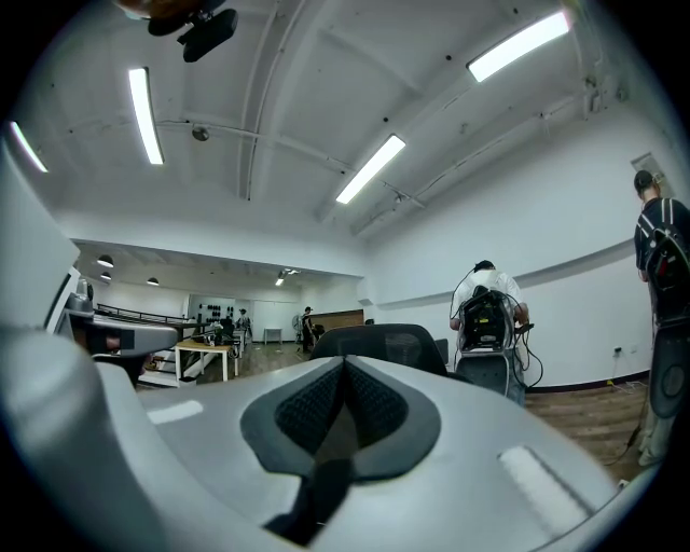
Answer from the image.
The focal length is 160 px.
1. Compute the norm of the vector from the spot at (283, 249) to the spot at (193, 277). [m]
4.710
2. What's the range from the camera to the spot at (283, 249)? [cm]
293.2
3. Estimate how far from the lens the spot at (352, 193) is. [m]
2.111
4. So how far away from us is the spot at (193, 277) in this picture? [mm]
4659
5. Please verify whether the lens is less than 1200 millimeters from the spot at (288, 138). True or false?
false
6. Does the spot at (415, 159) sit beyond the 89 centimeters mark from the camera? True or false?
true
